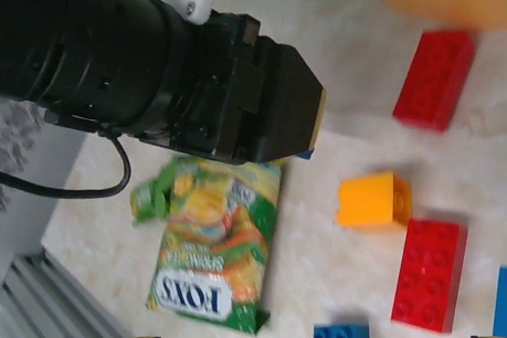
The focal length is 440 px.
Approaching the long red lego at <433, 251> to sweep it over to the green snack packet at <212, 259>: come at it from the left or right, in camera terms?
Right.
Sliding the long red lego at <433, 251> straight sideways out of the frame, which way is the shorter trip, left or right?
Right.
